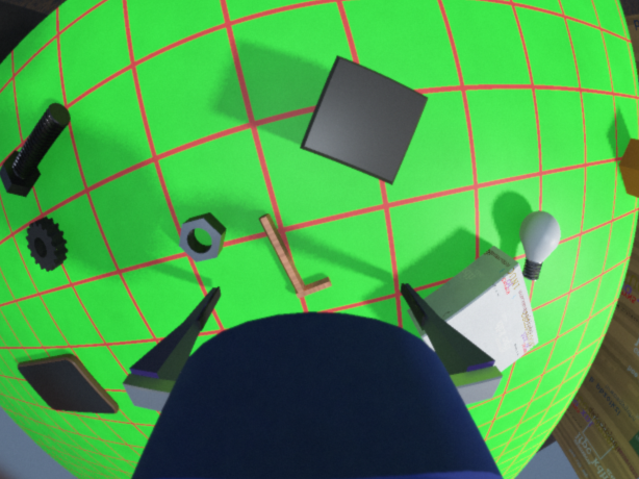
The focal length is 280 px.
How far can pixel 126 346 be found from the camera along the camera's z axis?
15.4 cm

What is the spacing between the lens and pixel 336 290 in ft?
0.472

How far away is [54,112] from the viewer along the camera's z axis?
8.5cm

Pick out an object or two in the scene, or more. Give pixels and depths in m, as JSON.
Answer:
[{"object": "nut", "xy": [195, 244], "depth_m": 0.126}, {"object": "cube", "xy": [625, 169], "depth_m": 0.119}, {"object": "box", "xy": [487, 307], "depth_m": 0.125}, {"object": "hex key", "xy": [288, 260], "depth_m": 0.131}, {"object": "bolt", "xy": [33, 151], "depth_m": 0.088}, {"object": "bulb", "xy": [538, 241], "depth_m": 0.118}]

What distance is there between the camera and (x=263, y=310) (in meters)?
0.146

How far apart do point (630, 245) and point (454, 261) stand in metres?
0.222

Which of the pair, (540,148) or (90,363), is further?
(90,363)

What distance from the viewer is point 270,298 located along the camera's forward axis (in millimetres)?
144

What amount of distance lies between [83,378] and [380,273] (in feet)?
0.805

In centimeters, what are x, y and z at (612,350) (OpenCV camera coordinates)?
(56.6, 21.1, 30.6)

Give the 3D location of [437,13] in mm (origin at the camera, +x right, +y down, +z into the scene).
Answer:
(56, -107, 96)

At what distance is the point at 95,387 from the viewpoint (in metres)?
0.162

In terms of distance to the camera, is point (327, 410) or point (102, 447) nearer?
point (327, 410)

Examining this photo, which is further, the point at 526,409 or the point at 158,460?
the point at 526,409

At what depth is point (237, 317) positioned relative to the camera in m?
0.147

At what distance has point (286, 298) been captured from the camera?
0.473ft

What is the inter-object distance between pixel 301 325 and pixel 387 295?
0.107 meters

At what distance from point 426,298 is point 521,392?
19.2 cm
